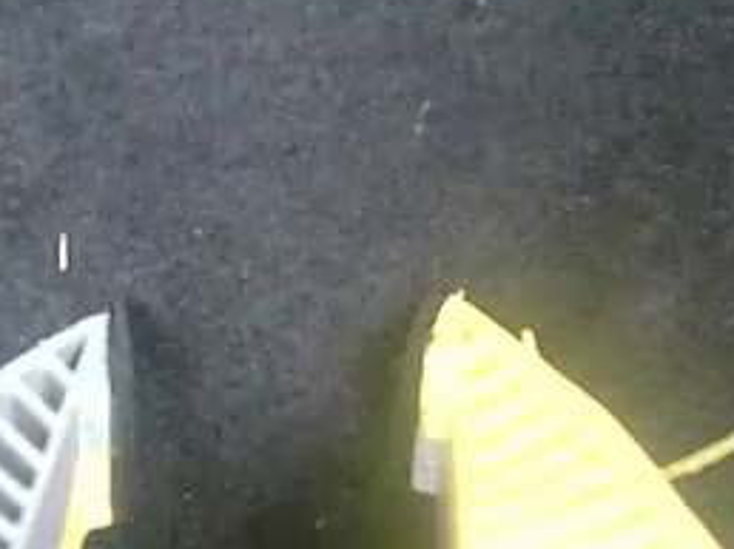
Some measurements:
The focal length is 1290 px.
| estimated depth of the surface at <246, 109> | 0.119 metres |
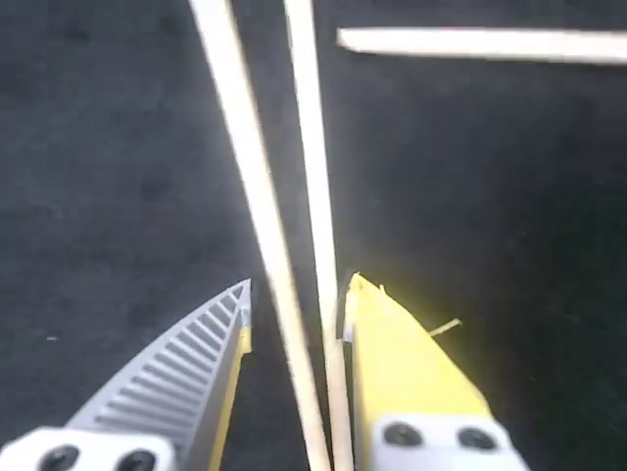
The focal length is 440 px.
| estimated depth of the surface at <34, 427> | 0.142 metres |
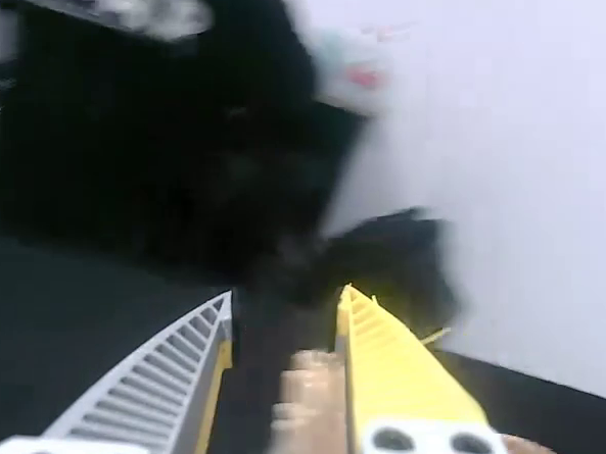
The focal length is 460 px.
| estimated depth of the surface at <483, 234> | 0.822 metres |
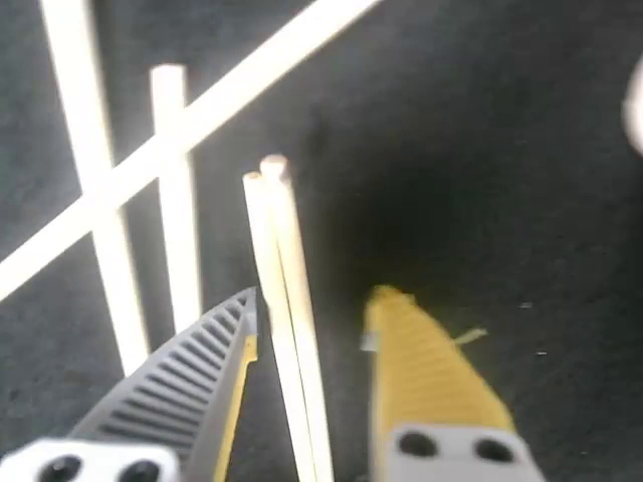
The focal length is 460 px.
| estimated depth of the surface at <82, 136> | 0.108 metres |
